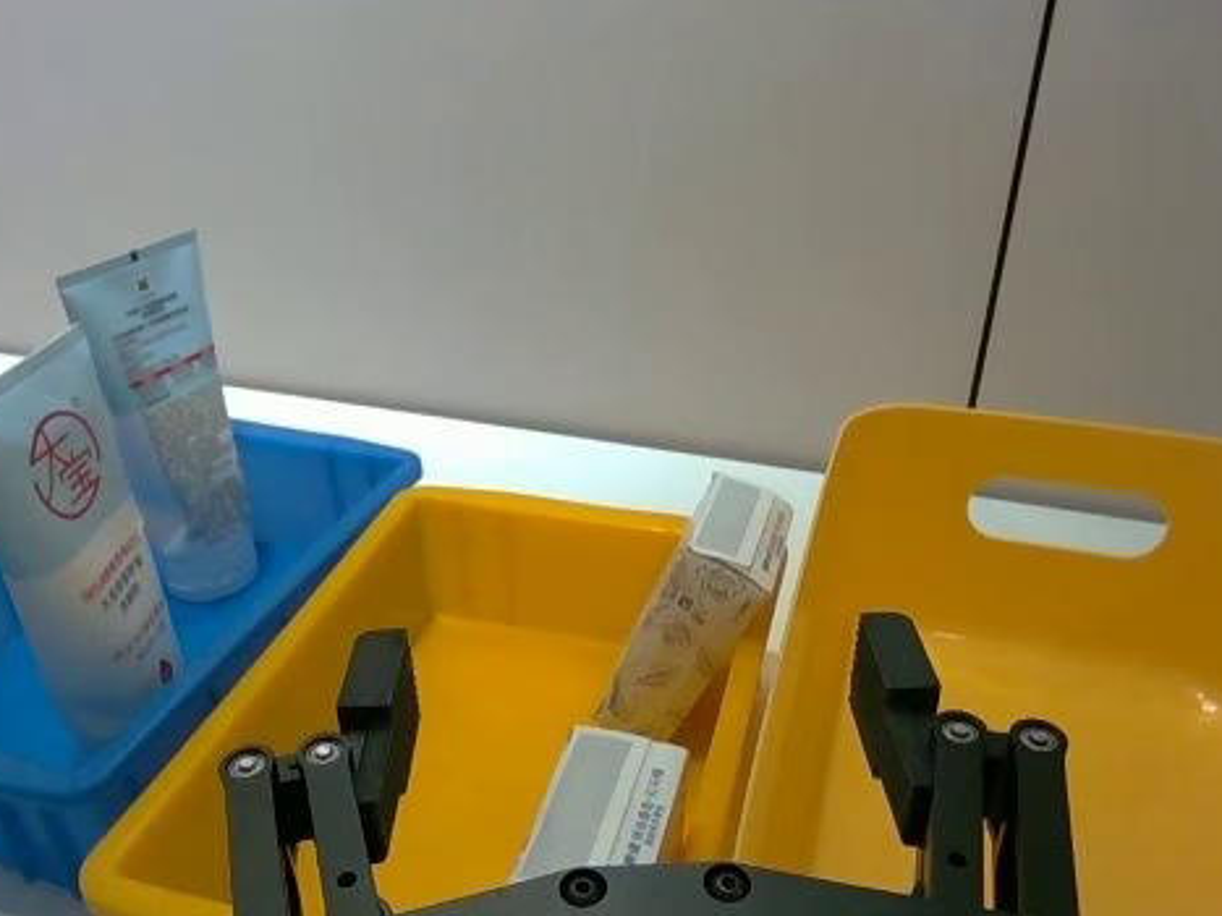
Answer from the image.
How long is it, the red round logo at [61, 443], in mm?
35 millimeters

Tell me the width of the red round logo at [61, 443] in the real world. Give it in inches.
0.9 inches

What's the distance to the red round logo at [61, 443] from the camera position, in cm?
33.9 centimeters

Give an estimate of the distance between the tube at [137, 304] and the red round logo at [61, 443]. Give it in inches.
3.7 inches

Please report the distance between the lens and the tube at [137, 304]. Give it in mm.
410 millimeters

